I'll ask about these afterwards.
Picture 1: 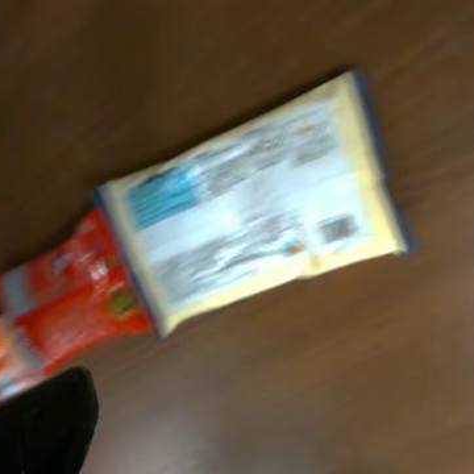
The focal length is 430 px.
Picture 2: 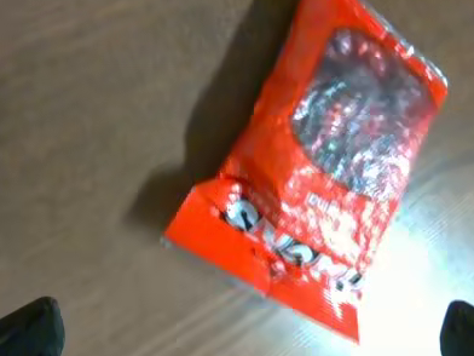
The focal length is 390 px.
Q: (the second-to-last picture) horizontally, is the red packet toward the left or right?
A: Left.
